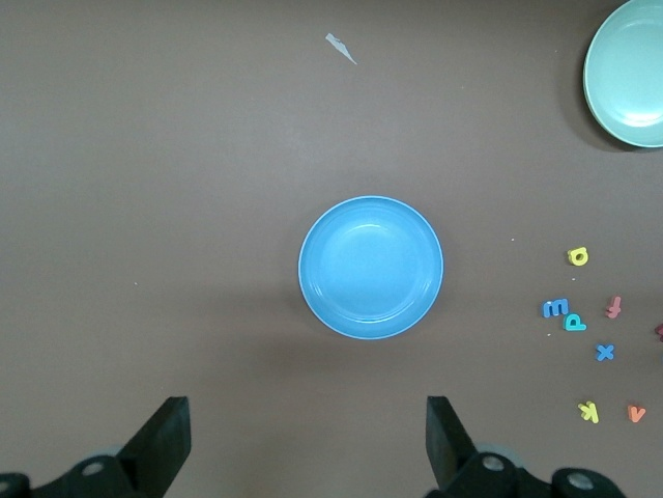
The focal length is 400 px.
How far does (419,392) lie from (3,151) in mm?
668

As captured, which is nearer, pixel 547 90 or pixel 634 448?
pixel 547 90

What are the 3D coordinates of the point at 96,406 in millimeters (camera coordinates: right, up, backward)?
(-348, -223, -583)

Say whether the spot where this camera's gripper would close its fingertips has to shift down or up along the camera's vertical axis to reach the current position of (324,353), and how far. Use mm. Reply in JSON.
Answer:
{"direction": "down", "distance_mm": 83}

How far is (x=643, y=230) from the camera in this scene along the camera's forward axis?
1.895 ft

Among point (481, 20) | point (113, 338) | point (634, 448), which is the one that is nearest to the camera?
point (481, 20)

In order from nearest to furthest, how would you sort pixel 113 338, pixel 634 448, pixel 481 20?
1. pixel 481 20
2. pixel 113 338
3. pixel 634 448

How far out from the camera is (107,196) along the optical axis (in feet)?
1.793

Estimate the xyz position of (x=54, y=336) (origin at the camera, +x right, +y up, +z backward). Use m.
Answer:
(-0.400, -0.119, -0.568)

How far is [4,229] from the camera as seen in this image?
0.547m

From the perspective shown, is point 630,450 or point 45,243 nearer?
point 45,243

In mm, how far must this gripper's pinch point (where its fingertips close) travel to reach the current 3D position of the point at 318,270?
395

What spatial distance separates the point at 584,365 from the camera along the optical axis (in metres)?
0.600

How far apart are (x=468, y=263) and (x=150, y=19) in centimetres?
54.1

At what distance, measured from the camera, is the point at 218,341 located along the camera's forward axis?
0.576m

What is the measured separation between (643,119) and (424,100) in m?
0.308

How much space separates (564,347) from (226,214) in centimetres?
53.1

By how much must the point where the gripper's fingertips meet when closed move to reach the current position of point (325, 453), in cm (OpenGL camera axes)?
(-0.3, -24.0, -43.9)

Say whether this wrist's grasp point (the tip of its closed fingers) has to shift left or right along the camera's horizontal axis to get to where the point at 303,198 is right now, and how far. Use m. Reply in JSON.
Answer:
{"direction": "left", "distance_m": 0.033}

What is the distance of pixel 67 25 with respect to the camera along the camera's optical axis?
20.39 inches

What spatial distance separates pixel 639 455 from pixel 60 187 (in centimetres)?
94.4

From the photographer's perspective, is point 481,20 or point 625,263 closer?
point 481,20

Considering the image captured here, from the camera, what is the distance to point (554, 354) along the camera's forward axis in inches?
23.48

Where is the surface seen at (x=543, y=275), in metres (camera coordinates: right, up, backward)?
(0.304, -0.032, -0.581)

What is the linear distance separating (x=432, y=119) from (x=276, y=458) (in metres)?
0.541

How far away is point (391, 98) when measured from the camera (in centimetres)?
54.3

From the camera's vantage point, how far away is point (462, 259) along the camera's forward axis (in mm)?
574
